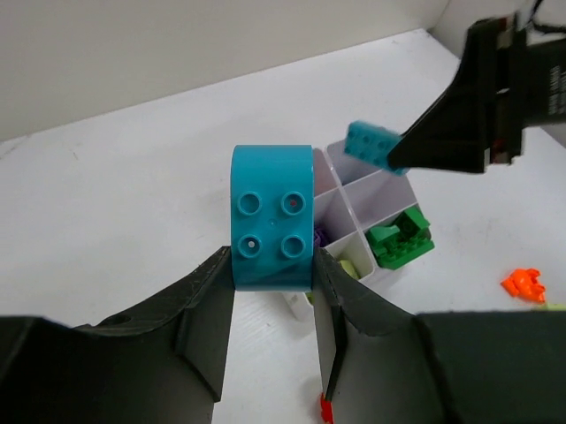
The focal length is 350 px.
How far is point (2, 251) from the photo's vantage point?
1.373ft

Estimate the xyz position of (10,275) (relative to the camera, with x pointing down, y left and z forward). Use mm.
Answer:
(69, 326, 406)

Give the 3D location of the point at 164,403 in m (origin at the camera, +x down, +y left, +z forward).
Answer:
(0.037, 0.024, 0.069)

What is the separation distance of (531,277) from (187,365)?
0.56m

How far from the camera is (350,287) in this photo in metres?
0.10

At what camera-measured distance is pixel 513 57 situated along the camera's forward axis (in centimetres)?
21.3

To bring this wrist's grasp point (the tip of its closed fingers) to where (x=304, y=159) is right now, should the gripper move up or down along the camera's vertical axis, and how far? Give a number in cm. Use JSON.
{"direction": "up", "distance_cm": 3.9}

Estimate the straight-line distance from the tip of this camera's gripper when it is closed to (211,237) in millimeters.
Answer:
333

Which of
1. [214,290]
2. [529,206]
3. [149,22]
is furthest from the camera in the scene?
[529,206]

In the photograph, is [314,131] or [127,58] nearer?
[127,58]

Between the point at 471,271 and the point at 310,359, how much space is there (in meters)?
0.27

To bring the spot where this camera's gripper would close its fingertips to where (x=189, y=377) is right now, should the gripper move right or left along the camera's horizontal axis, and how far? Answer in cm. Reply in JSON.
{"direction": "left", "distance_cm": 1.7}

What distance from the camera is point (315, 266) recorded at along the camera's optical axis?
0.13 meters

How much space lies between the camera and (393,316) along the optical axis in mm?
74

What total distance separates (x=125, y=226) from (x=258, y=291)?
1.229ft

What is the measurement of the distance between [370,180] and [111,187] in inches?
13.93

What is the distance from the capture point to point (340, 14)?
2.124ft

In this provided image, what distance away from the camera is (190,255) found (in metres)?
0.45

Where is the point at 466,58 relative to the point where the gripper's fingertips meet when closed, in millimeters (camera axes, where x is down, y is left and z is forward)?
(-122, -127, 79)

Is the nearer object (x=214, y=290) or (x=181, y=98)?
(x=214, y=290)

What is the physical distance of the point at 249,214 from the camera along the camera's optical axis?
0.428 feet

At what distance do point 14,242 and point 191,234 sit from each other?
0.704ft

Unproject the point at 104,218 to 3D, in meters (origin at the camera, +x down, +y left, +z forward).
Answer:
(0.002, 0.242, 0.460)

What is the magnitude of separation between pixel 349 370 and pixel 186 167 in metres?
0.49

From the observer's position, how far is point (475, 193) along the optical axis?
577mm

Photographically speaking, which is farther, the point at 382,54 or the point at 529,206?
the point at 382,54

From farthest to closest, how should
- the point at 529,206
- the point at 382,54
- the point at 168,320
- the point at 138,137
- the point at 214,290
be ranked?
the point at 382,54 > the point at 529,206 > the point at 138,137 > the point at 214,290 > the point at 168,320
